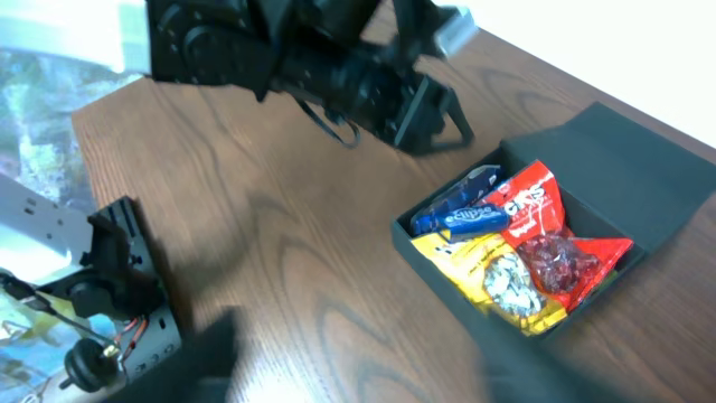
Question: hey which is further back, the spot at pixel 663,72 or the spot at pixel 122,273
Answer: the spot at pixel 663,72

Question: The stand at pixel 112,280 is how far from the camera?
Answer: 15.6 inches

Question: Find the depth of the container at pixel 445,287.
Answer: 16.0 inches

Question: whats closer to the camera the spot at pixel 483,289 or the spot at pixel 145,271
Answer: the spot at pixel 483,289

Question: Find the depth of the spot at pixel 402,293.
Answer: 18.2 inches

